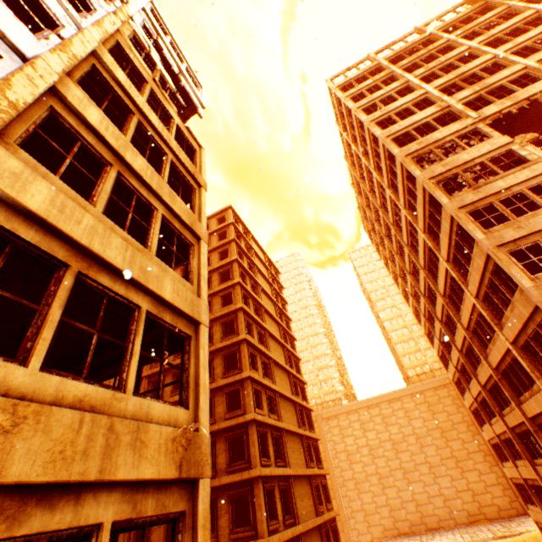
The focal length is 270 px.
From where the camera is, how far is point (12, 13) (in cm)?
499

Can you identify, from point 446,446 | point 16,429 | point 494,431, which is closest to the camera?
point 16,429

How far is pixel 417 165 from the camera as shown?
17.8m

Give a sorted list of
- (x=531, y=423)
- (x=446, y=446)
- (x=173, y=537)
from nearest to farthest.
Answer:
(x=173, y=537)
(x=531, y=423)
(x=446, y=446)

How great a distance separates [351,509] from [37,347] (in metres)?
57.4

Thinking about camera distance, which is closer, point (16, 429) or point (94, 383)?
point (16, 429)

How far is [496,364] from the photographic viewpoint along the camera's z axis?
1744 centimetres

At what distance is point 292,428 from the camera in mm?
23484

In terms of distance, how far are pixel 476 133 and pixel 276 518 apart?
92.5 ft

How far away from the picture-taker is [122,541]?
57.3ft

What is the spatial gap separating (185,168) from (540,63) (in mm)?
24900

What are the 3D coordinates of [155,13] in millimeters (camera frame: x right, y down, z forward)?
(-6348, -14115, 14883)

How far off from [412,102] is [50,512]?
28225mm

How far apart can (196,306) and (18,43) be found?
576 centimetres

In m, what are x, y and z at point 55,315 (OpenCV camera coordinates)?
(-2.83, 0.58, 3.56)

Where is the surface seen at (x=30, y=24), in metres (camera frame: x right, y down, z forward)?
(-5.95, -6.10, 6.71)

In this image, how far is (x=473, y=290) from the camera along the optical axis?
16.1m

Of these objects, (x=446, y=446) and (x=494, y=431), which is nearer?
(x=494, y=431)

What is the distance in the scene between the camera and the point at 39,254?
12.3 ft

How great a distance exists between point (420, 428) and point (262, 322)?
37.7 meters

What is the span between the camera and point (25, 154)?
13.4 feet

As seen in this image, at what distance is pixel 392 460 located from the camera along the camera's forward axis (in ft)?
147

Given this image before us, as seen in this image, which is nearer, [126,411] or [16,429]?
[16,429]
